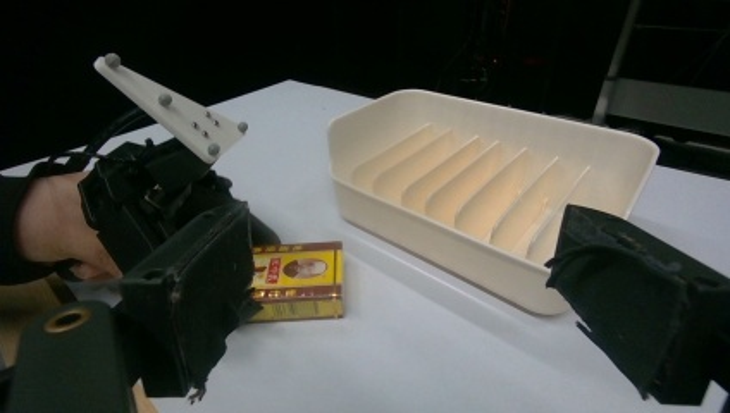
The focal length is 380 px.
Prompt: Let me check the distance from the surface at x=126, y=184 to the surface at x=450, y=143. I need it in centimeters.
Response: roughly 28.5 cm

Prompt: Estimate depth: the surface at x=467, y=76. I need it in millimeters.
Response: I'd estimate 1903 mm.

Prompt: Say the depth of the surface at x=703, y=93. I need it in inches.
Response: Roughly 54.4 in from the viewpoint.

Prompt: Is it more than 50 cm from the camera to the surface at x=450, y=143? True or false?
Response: False.

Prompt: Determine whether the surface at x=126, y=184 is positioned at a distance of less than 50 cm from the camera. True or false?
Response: True.

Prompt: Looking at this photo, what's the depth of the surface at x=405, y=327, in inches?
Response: About 10.2 in.

